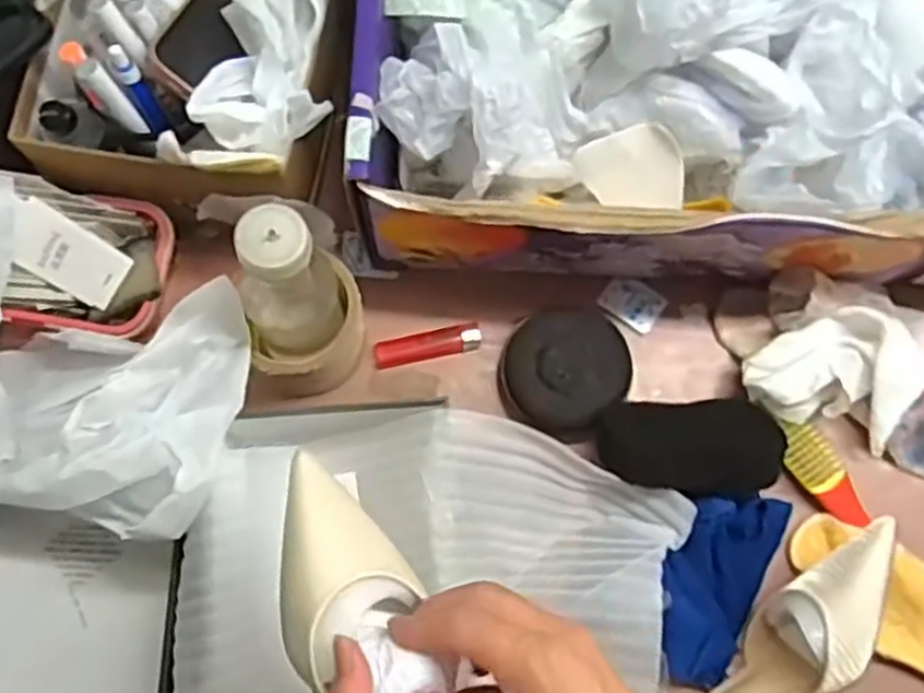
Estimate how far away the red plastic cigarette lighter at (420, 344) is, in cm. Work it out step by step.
Endpoints: (372, 356), (481, 333)
True size ≈ 8.4 cm
Size in pixels = √((481 − 372)² + (356 − 333)²) = 111 px
Focal length ≈ 840 px
Distance from the camera = focal length × true size ÷ size in pixels = 840 × 8.4 ÷ 111 = 63.6 cm
